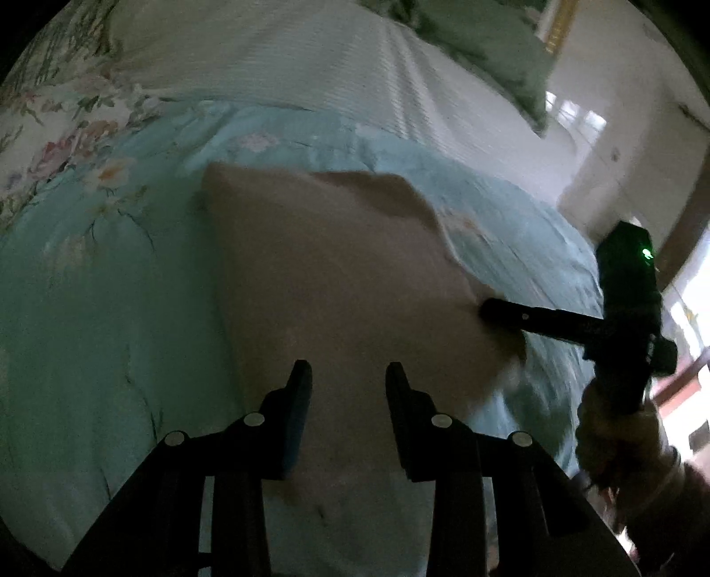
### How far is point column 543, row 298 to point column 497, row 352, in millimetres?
216

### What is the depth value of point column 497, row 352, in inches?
7.9

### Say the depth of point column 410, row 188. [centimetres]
29.5

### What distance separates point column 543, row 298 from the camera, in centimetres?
33.3

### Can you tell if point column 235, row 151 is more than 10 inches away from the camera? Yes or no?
yes

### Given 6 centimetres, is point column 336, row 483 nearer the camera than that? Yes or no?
no

